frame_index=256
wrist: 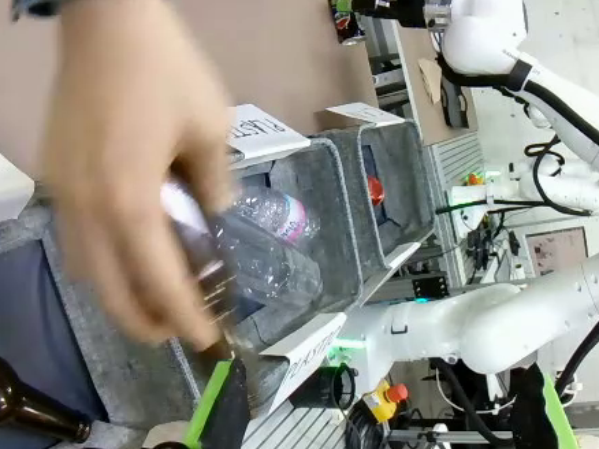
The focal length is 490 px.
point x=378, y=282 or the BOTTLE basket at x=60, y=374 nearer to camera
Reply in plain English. The BOTTLE basket at x=60, y=374, I think.
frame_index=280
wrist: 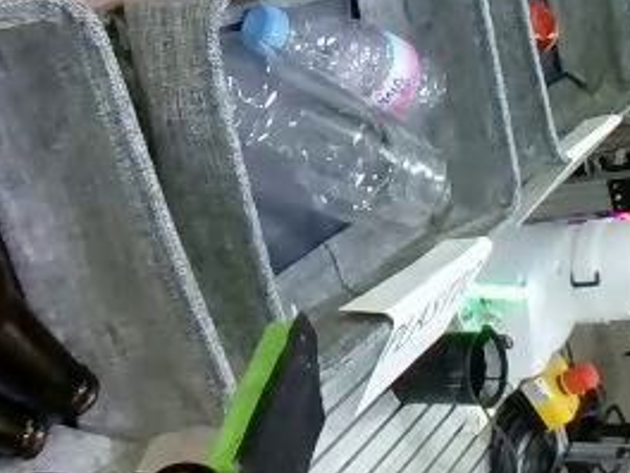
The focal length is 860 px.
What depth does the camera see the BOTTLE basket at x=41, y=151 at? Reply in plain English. 392 millimeters or so.
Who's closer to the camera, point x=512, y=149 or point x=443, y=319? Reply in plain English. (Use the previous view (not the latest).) Point x=443, y=319 is closer.
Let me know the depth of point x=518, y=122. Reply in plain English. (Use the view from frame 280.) 652 millimeters or so.
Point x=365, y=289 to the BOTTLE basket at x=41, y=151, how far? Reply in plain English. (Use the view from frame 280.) I get 253 millimeters.
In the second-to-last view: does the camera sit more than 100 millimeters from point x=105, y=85 Yes.
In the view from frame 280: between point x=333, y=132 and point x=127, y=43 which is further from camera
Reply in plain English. point x=333, y=132
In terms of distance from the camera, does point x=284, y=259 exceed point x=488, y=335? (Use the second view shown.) No.
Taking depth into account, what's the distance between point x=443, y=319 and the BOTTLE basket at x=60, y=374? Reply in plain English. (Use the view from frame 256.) Straight line: 666 millimeters.
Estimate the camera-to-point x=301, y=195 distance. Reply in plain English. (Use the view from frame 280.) Looks like 562 millimeters.
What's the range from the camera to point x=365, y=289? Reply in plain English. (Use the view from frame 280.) Close to 572 millimeters.
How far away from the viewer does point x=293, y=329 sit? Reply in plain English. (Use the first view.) Roughly 595 millimeters.
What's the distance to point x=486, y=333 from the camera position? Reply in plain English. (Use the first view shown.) I'd say 772 millimeters.
